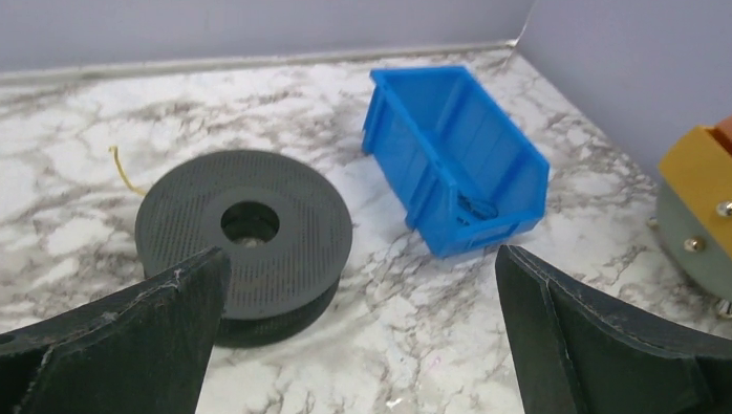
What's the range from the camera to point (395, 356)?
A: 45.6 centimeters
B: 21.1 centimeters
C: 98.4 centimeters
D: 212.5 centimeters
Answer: A: 45.6 centimeters
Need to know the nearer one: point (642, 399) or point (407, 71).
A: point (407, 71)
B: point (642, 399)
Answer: B: point (642, 399)
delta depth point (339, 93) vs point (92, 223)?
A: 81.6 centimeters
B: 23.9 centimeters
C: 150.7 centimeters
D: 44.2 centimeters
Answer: B: 23.9 centimeters
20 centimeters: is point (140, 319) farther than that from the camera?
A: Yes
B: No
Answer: B: No
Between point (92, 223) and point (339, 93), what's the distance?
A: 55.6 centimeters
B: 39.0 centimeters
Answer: B: 39.0 centimeters
